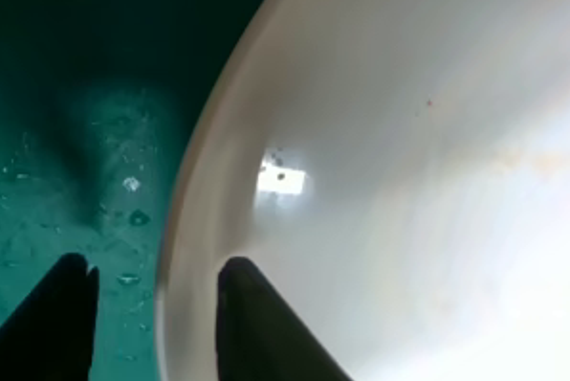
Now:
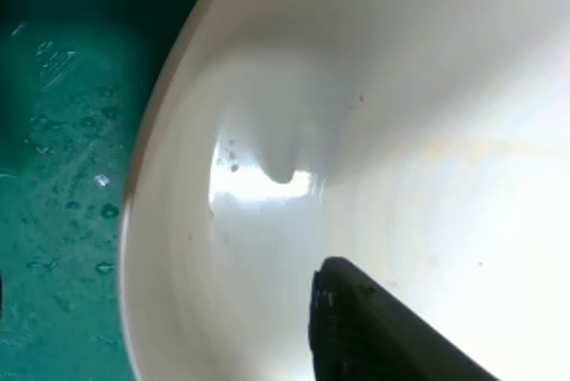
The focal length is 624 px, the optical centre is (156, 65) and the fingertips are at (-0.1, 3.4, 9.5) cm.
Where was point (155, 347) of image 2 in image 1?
[184, 369]
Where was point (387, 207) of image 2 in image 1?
[447, 220]
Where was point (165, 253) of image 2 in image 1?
[201, 268]
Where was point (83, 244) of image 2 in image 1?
[107, 253]
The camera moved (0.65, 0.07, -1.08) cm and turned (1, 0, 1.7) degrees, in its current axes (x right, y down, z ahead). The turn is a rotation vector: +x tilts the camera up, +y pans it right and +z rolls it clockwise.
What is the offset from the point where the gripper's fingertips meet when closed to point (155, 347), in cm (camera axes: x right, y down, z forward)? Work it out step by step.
Same point in image 1: (184, 369)
Lens distortion: small
With the camera's turn undone = (184, 369) rotated by (-1, 0, -1.7) degrees = (193, 382)
Parallax in x = 193 - 155 = 38 px
Pixels from centre = 193 - 156 = 37 px
Depth = (focal length * move right - pixels from centre * move ahead) / parallax = (624 * 0.65 - 37 * (-1.08)) / 38 = (405.6 - (-39.96)) / 38 = 445.56 / 38 = 11.7 cm
Right of the camera = (x - centre x) * depth / focal length = (155 - 156) * 11.7 / 624 = 0.0 cm
Down from the camera = (y - centre y) * depth / focal length = (347 - 65) * 11.7 / 624 = 5.3 cm
From the fingertips = (right, down, depth) - fingertips = (0.0, 5.3, 11.7) - (-0.1, 3.4, 9.5) = (0.1, 1.9, 2.2) cm
If I closed now, would that point be between the fingertips? no
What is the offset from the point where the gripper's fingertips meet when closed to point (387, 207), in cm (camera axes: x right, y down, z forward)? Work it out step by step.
Same point in image 1: (447, 220)
Lens distortion: small
With the camera's turn undone = (447, 220) rotated by (-1, 0, -1.7) degrees = (453, 223)
Parallax in x = 453 - 387 = 66 px
Pixels from centre = 453 - 156 = 297 px
Depth = (focal length * move right - pixels from centre * move ahead) / parallax = (624 * 0.65 - 297 * (-1.08)) / 66 = (405.6 - (-320.76)) / 66 = 726.36 / 66 = 11.0 cm
Right of the camera = (x - centre x) * depth / focal length = (387 - 156) * 11.0 / 624 = 4.1 cm
Down from the camera = (y - centre y) * depth / focal length = (207 - 65) * 11.0 / 624 = 2.5 cm
From the fingertips = (right, down, depth) - fingertips = (4.1, 2.5, 11.0) - (-0.1, 3.4, 9.5) = (4.2, -0.9, 1.5) cm
If I closed now, would that point be between the fingertips? no
